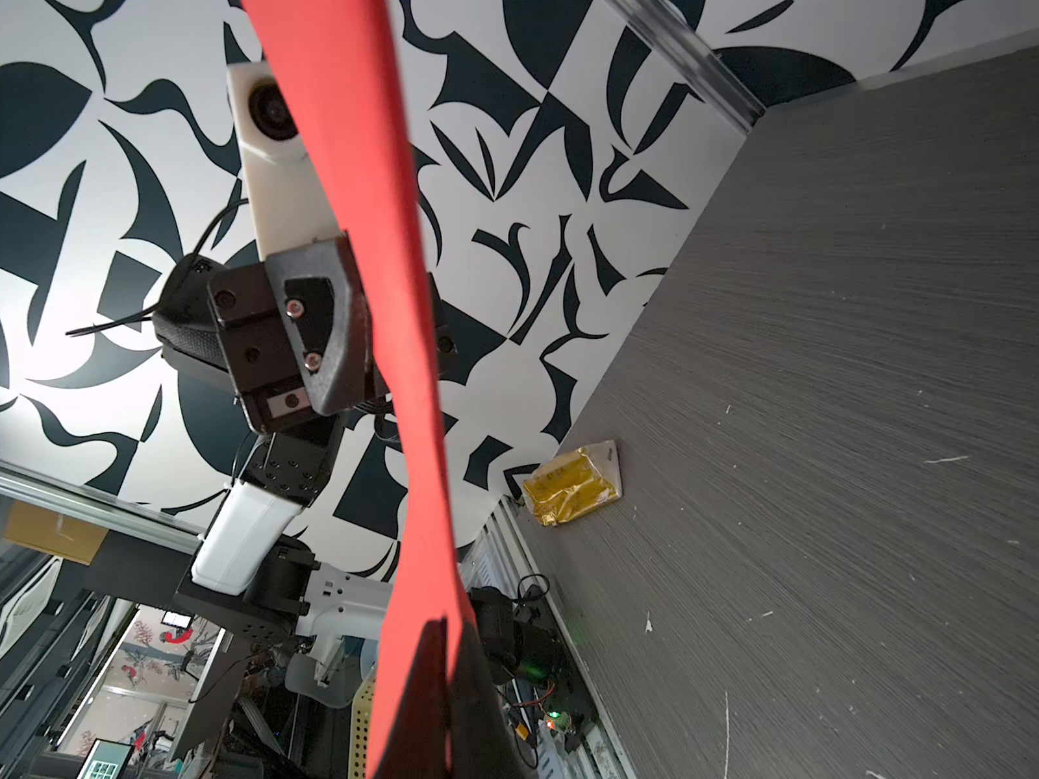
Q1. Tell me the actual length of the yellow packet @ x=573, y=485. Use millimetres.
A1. 159

